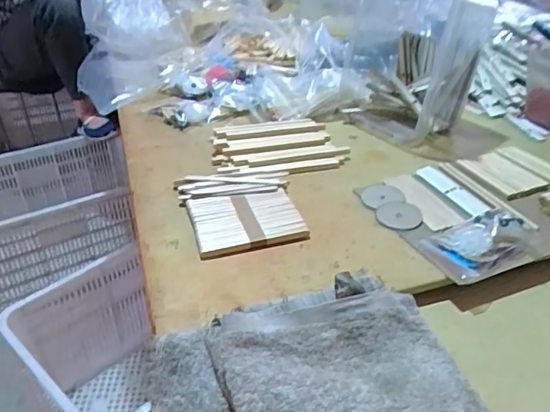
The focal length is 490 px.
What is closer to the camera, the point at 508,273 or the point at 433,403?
the point at 433,403

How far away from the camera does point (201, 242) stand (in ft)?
1.805

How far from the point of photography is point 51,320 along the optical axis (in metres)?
1.305

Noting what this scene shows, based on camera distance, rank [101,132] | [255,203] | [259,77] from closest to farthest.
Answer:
[255,203]
[259,77]
[101,132]

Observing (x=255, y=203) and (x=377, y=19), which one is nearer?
(x=255, y=203)

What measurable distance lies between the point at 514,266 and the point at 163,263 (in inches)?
14.54

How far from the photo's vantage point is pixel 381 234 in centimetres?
56.8

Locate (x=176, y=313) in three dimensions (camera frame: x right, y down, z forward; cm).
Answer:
(-9.2, 10.0, 45.9)

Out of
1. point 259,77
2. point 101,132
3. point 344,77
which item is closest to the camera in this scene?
point 344,77

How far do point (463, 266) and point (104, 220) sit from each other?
1.254 meters

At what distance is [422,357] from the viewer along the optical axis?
397 mm

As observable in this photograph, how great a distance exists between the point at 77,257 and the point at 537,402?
1376 millimetres

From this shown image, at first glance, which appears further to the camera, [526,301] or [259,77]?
[259,77]

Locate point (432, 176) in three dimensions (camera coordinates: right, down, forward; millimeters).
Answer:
(213, -40, 667)

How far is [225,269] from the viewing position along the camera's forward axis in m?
0.516

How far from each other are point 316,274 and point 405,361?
0.465ft

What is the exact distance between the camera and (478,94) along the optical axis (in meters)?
0.901

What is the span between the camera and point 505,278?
50.8 cm

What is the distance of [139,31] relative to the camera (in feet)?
3.515

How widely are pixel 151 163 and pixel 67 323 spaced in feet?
2.723

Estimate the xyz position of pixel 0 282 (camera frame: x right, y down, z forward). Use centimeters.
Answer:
(-78.2, 21.8, 140.5)

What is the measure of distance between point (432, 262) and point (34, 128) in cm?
222.0

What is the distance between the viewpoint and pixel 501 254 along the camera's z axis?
0.512m
